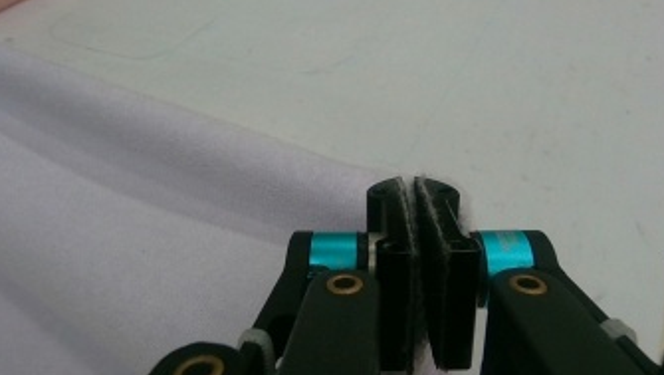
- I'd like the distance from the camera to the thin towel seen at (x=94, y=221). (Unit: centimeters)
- 21.2 cm.
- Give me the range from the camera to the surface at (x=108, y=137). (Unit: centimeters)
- 20.8 cm.
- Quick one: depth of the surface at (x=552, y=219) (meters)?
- 0.183 m.
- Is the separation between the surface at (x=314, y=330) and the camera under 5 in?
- Yes.
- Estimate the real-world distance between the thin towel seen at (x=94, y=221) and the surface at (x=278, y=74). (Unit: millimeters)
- 142 mm.
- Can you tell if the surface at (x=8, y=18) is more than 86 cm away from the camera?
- No.
